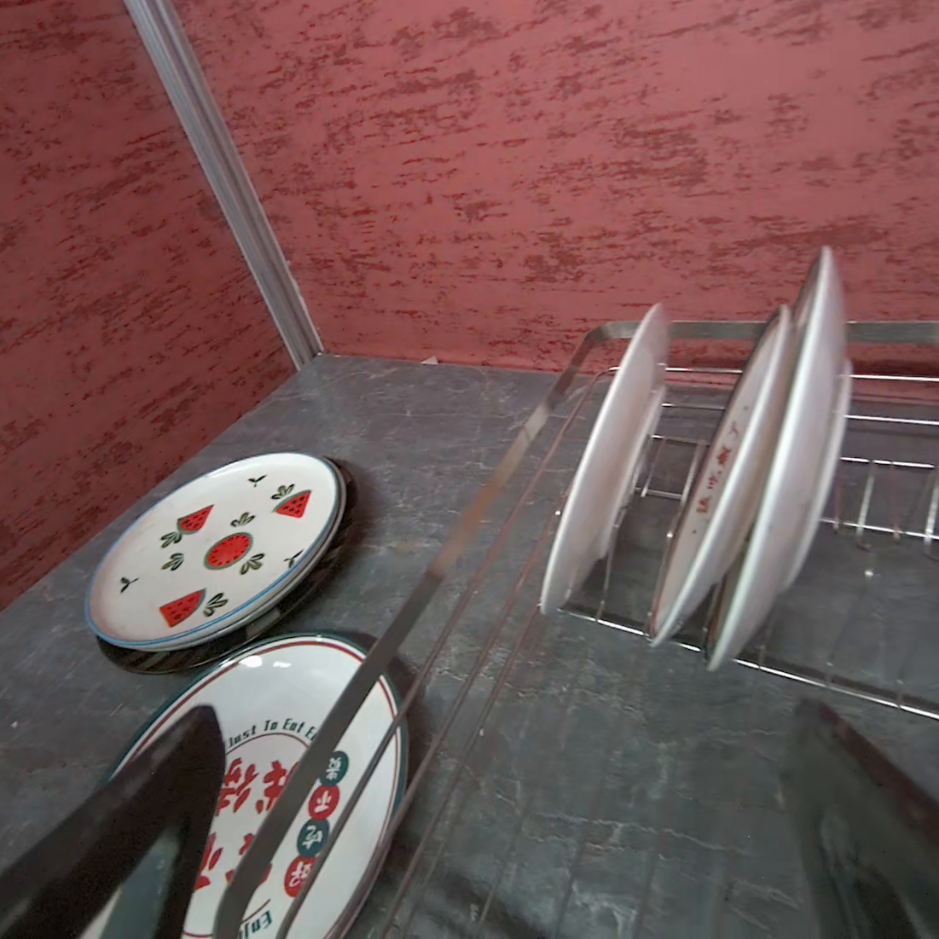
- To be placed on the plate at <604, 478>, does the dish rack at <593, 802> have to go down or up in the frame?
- Up
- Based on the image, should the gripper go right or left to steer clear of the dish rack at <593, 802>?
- Left
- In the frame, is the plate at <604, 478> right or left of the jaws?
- Right
